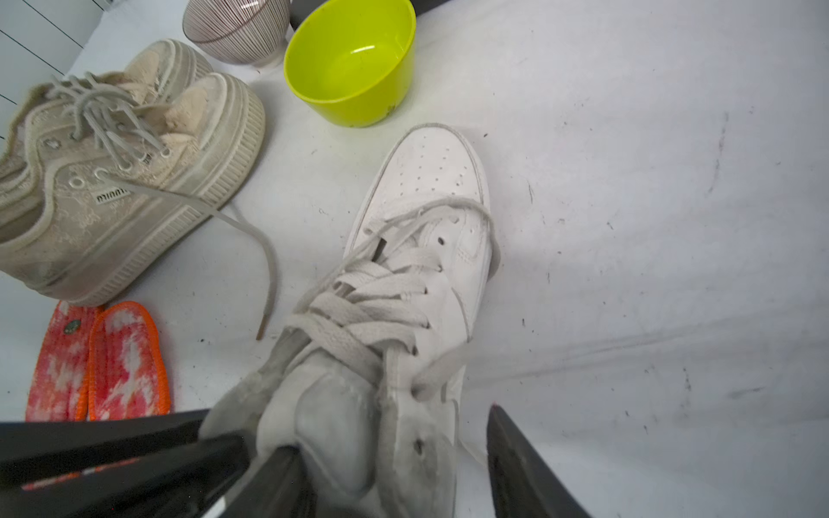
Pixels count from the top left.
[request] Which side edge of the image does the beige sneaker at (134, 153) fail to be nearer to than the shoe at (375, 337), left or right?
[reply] right
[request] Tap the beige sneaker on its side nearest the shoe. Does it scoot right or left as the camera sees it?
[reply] left
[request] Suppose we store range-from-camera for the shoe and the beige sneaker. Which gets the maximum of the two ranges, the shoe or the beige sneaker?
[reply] the beige sneaker
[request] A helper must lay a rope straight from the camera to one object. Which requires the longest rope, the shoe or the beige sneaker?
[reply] the beige sneaker
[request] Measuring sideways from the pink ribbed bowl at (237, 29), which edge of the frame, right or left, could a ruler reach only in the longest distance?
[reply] right
